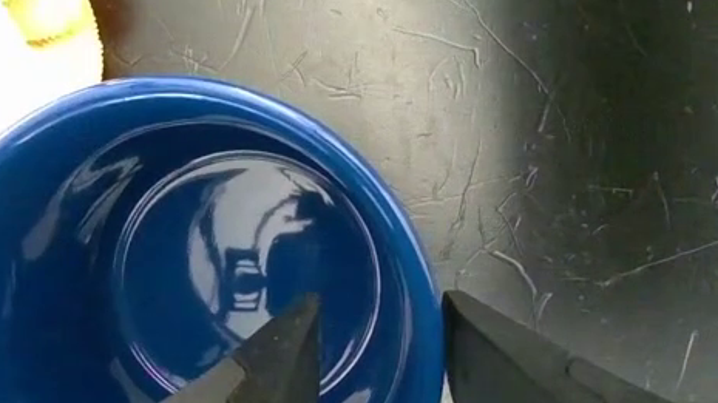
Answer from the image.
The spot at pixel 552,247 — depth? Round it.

That's 18 cm.

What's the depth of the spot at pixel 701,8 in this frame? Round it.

It's about 19 cm away.

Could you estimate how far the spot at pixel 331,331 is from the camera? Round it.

The depth is 16 cm.

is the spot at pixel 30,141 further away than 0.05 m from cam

yes

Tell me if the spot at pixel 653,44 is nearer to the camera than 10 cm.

no

